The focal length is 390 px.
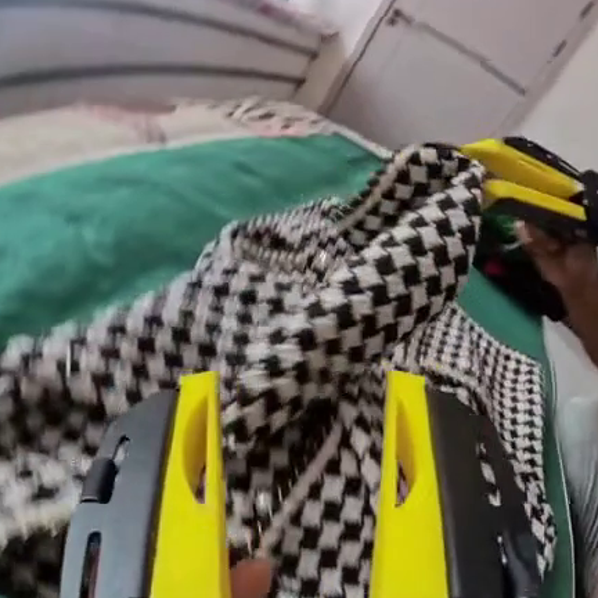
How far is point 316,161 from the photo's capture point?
86.0 centimetres

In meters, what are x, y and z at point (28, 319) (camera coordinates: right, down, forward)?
(-0.220, 0.006, 0.275)

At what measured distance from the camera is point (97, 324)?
0.26 meters

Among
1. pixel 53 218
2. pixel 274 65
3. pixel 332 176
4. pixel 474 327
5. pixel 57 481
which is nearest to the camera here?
pixel 57 481

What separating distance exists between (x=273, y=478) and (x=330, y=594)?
89mm

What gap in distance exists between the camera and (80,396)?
0.703 ft

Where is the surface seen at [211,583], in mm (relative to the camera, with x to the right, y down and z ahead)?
(-17, 50, 57)

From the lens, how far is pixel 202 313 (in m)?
0.31

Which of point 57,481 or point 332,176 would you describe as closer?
point 57,481

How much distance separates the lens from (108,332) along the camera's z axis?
0.26 meters

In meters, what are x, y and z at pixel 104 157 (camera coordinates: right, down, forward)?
(-0.263, -0.204, 0.491)

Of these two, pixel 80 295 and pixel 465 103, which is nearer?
pixel 80 295

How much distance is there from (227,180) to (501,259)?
64.3cm

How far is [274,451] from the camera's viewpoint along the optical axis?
0.25 meters

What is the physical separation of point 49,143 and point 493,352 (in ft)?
2.48

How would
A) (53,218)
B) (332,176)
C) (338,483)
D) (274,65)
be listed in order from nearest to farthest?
(338,483)
(53,218)
(332,176)
(274,65)

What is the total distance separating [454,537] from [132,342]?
0.813 feet

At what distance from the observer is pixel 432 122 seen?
92.66 inches

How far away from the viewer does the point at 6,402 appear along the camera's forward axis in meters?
0.19

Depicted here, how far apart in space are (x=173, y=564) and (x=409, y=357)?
1.293 feet

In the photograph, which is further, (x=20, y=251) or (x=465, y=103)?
(x=465, y=103)

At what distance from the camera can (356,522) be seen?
0.808 feet

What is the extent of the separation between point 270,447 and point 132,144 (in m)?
0.55
